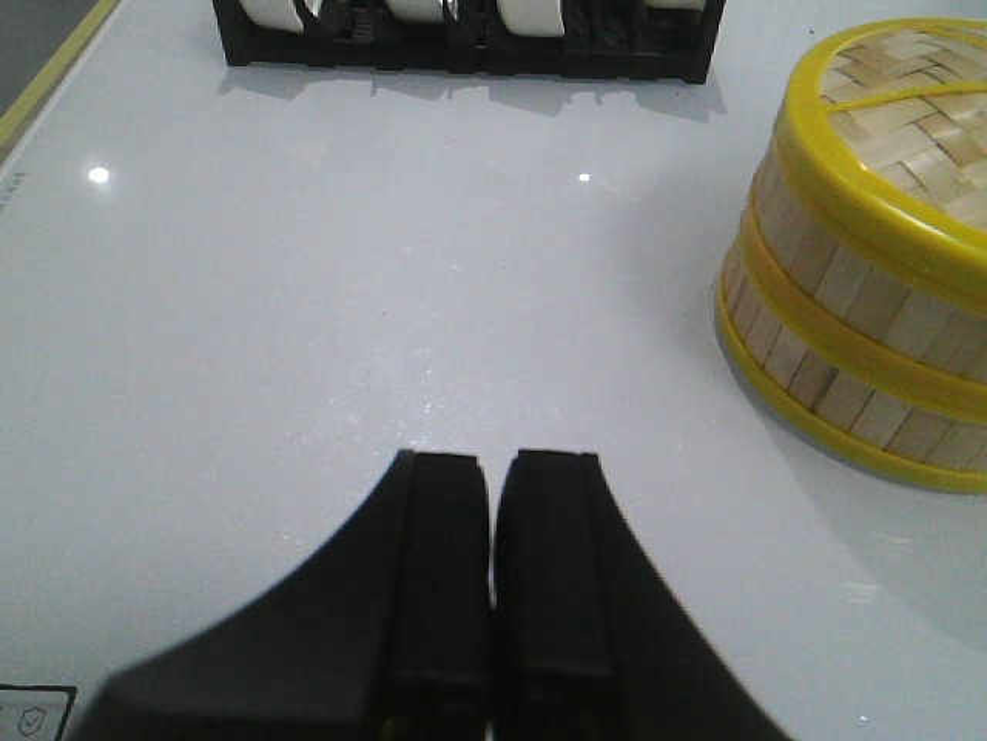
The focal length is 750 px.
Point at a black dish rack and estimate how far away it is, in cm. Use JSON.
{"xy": [633, 39], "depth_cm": 62.7}
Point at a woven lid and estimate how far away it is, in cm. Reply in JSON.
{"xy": [882, 122], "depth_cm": 33.9}
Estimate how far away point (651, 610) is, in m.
0.08
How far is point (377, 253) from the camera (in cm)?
48.7
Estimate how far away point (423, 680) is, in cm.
7.2
